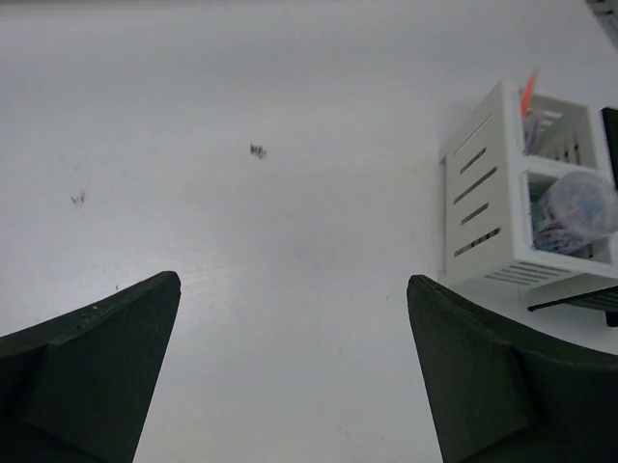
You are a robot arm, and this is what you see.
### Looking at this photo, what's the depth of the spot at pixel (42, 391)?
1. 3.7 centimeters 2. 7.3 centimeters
2

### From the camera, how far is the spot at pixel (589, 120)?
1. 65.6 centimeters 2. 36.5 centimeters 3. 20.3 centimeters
2

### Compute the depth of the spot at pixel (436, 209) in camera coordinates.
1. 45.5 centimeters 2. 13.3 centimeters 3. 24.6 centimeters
1

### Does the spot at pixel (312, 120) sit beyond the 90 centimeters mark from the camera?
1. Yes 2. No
2

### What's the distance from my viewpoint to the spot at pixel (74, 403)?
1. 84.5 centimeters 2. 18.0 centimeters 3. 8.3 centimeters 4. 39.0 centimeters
3

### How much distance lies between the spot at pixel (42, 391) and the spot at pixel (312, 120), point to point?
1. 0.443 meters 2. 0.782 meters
1

